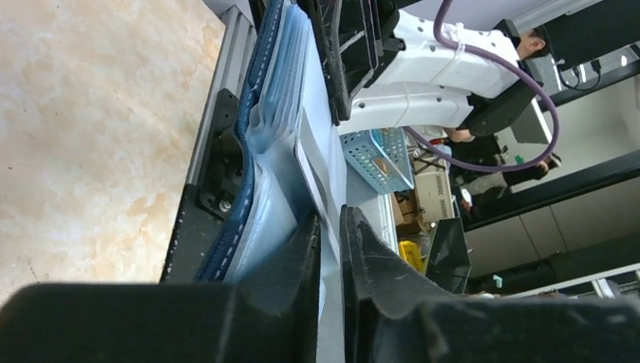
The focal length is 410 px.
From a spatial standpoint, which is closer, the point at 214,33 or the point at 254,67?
the point at 254,67

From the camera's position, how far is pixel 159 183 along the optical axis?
429 mm

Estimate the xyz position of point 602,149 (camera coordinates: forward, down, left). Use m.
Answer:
(3.854, -0.309, -2.755)

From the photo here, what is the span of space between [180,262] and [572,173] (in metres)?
4.35

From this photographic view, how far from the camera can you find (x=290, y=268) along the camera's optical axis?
0.09 m

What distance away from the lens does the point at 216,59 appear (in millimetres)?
607

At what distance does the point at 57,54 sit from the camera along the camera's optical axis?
1.243 feet

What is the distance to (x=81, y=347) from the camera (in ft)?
0.10

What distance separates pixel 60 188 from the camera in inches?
13.34

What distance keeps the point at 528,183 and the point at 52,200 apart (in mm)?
4398

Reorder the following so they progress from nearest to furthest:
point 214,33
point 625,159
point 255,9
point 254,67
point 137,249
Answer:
point 254,67
point 255,9
point 137,249
point 214,33
point 625,159

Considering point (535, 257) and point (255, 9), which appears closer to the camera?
point (255, 9)

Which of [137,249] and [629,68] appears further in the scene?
[629,68]

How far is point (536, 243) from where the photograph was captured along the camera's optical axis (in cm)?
404.6

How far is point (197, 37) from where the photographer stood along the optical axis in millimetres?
580

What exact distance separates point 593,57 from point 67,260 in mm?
935

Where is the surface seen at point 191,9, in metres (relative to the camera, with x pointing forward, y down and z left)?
(0.594, -0.252, 0.188)

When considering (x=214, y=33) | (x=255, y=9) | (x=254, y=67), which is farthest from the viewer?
(x=214, y=33)

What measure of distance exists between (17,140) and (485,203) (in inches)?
169.41

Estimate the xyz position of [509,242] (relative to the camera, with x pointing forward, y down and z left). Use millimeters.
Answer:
(4130, 624, -1933)

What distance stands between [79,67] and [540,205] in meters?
4.29

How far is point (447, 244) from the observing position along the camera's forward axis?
2.86 metres

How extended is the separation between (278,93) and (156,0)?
0.51 m
